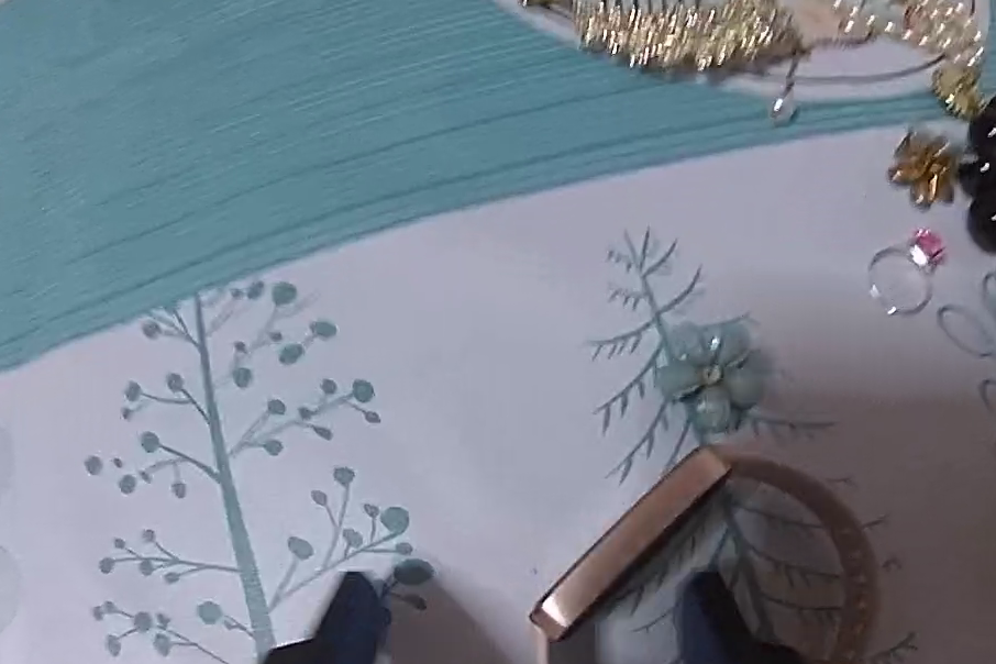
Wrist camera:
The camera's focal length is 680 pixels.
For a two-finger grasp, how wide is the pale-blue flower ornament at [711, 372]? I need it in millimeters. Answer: 24 mm
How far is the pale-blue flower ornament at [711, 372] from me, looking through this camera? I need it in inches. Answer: 6 in
